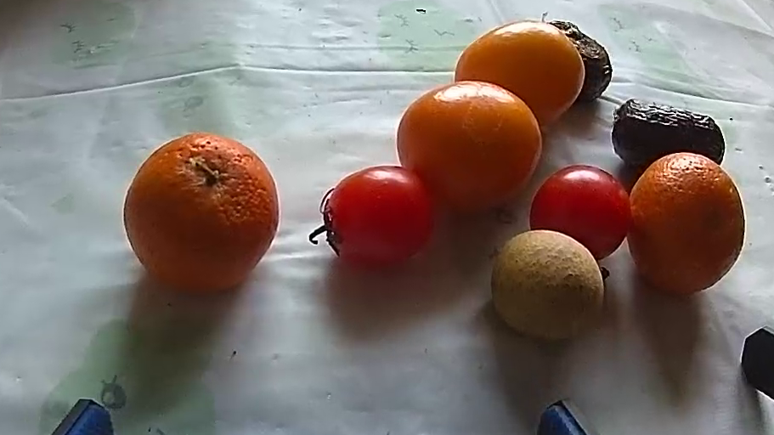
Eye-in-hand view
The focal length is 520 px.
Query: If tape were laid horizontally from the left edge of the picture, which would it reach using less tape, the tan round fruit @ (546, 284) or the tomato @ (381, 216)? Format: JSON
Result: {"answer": "the tomato"}
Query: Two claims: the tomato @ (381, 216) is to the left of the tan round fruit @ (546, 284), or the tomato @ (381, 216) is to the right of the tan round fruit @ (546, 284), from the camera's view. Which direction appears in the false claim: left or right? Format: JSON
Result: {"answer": "right"}
